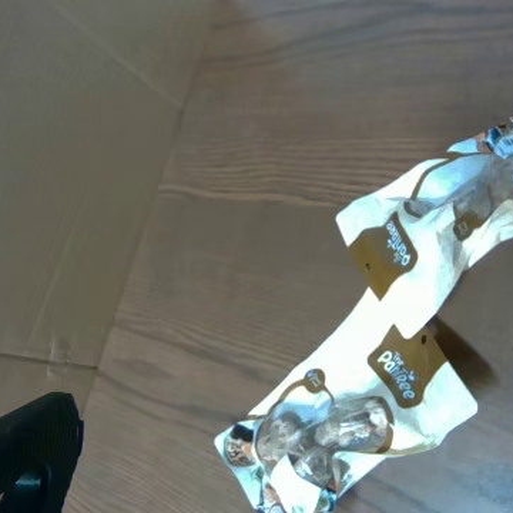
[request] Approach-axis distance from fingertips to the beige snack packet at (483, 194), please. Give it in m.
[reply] 0.302 metres
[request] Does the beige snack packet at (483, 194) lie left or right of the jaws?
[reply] right
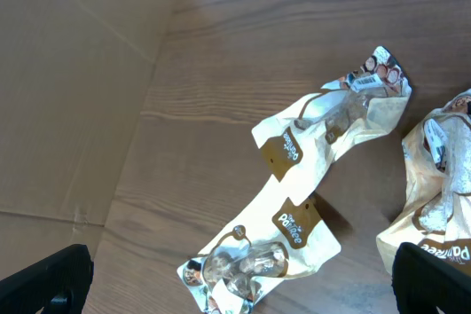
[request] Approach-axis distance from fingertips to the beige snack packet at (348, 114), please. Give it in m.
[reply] 0.302 metres
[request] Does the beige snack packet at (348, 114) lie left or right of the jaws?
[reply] right
